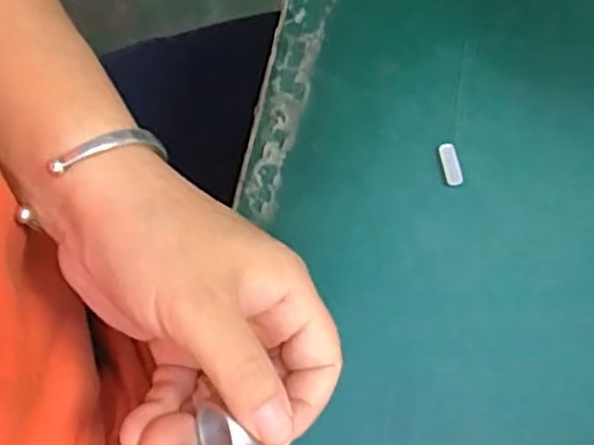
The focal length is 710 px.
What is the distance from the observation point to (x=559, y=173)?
32.5 cm

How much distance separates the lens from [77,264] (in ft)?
0.829

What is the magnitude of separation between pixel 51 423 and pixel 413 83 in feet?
0.720

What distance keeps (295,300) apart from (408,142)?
11.7cm

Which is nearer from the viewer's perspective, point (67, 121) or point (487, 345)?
point (67, 121)

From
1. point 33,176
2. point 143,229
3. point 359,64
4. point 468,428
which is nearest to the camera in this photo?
point 143,229

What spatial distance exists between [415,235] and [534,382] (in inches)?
3.27

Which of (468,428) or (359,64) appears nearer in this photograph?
(468,428)

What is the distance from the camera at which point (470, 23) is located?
1.141 feet

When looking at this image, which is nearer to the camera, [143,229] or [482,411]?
[143,229]

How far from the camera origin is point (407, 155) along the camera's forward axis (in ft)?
1.077

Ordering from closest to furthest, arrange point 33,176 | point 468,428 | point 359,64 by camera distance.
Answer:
point 33,176 < point 468,428 < point 359,64

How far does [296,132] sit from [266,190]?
0.103 ft

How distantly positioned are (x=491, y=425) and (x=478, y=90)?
0.156 meters

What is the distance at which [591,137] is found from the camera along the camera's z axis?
1.086ft

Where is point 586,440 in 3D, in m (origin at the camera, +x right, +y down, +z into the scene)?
(0.124, 0.093, 0.291)

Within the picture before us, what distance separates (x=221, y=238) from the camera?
0.235m

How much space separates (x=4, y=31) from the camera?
10.25 inches

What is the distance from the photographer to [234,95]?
574 mm

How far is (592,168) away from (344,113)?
118 millimetres

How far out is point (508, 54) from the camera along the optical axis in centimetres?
34.2

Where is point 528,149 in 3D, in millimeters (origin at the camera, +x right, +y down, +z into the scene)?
(108, -33, 329)

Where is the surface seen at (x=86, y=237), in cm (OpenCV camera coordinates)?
(-7.0, 0.5, 24.0)
